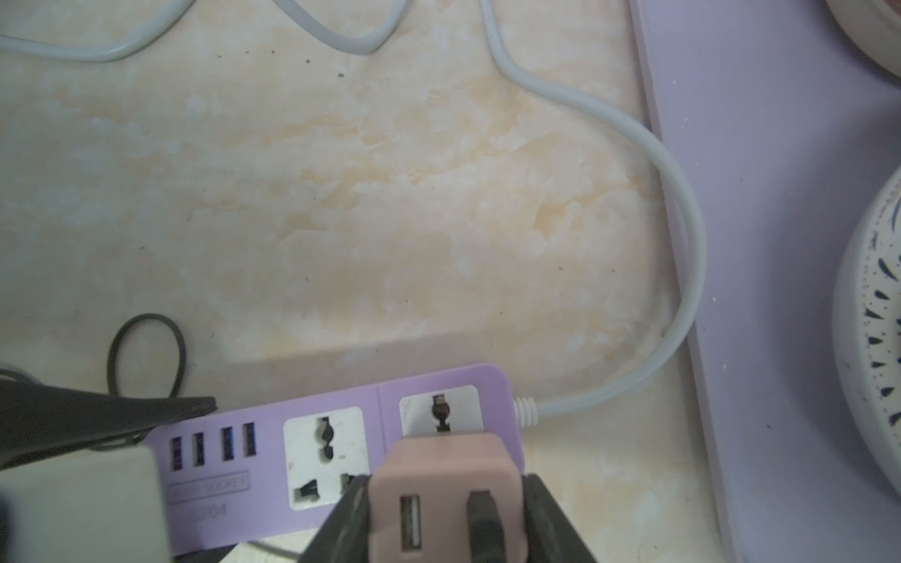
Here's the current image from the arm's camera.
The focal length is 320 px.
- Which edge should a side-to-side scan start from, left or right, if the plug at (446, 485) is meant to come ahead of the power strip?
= right
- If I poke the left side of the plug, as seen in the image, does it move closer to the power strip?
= no
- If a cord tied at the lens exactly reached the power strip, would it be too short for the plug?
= no
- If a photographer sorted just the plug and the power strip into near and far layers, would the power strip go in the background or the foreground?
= the background
